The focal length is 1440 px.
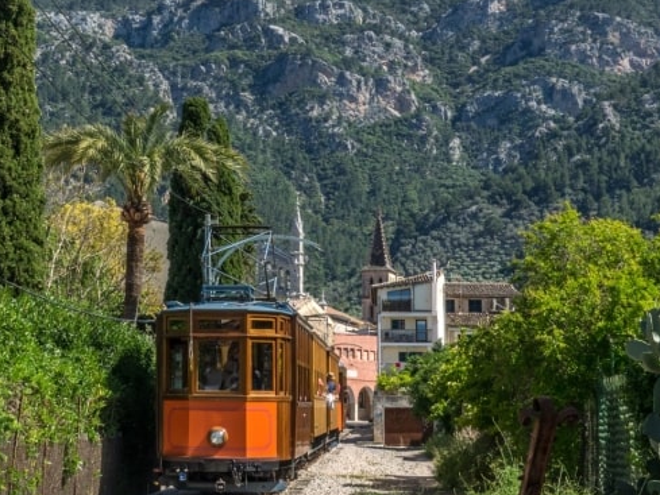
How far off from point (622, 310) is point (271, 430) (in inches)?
250

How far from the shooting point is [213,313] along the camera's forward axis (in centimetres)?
2376

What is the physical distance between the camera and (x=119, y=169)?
1337 inches

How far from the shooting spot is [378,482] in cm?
3367

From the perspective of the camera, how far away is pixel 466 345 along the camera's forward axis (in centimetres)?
2959

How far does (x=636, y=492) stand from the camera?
1598cm

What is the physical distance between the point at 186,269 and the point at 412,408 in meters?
21.7

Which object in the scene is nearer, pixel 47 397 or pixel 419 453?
pixel 47 397

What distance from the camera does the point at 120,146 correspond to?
111ft

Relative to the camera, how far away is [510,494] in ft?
51.4

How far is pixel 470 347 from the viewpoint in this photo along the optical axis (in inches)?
1129

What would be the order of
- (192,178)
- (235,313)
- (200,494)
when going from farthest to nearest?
(192,178) → (200,494) → (235,313)

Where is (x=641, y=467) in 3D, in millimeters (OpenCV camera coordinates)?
(3505, 2478, 16895)

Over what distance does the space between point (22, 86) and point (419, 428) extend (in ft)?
144

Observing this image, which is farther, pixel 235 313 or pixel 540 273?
pixel 540 273

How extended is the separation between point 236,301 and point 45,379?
22.5ft

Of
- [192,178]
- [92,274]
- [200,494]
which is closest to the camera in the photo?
[200,494]

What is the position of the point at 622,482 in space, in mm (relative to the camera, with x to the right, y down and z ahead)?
(3197, 2571, 16398)

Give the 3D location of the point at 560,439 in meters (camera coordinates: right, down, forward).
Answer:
(3.51, 2.93, 22.75)

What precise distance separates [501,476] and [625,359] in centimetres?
347

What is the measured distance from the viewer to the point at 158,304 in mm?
56878

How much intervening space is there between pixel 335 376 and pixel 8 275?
19937mm
